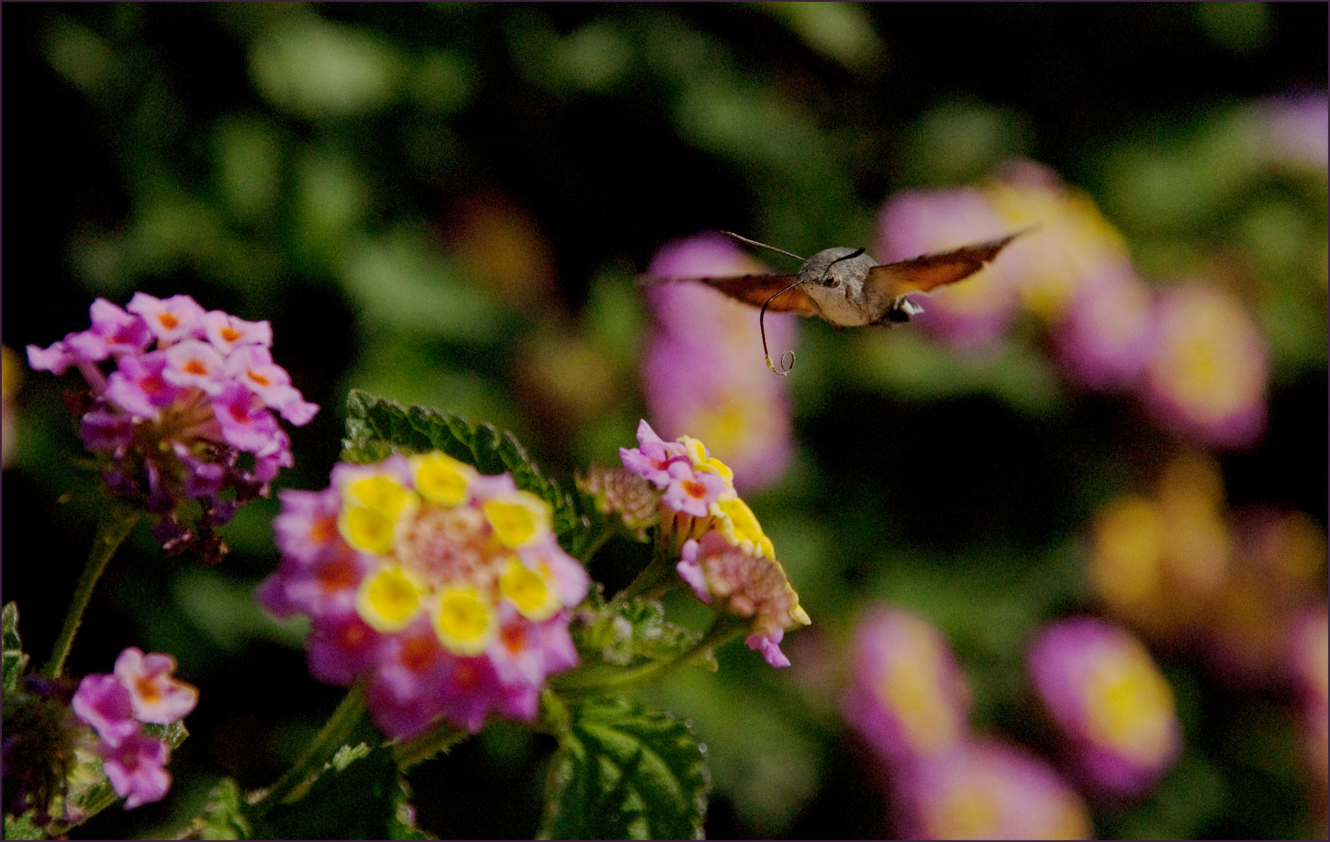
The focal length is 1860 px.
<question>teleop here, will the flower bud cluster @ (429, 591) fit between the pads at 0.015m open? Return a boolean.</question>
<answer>false</answer>
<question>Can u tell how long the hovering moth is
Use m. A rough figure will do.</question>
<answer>0.05m</answer>
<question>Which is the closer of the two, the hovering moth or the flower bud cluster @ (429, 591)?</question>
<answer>the flower bud cluster</answer>
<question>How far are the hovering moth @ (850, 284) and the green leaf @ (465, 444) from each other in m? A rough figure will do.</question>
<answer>0.06m</answer>
